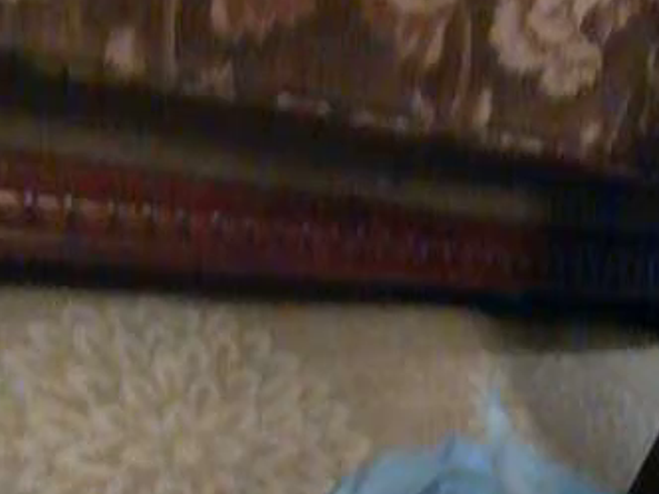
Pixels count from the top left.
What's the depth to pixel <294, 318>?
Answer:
92.6cm from the camera.
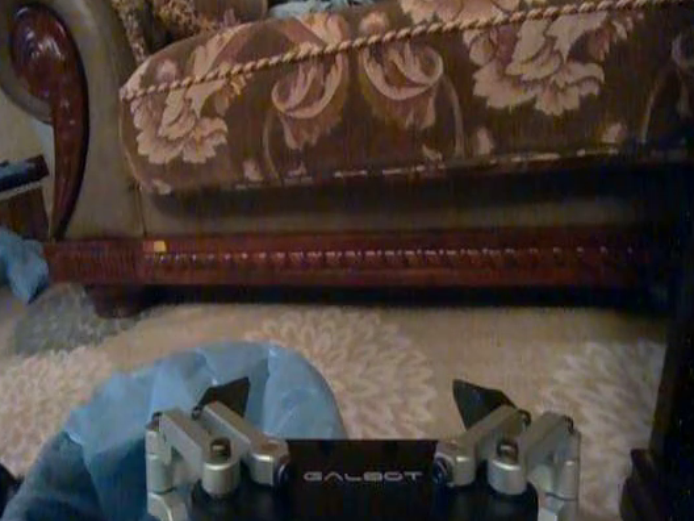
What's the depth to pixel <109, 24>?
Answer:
82.9cm from the camera.
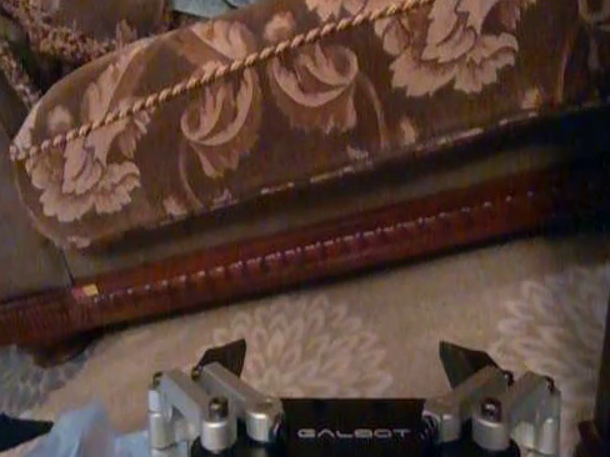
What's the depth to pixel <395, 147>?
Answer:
62.7cm from the camera.
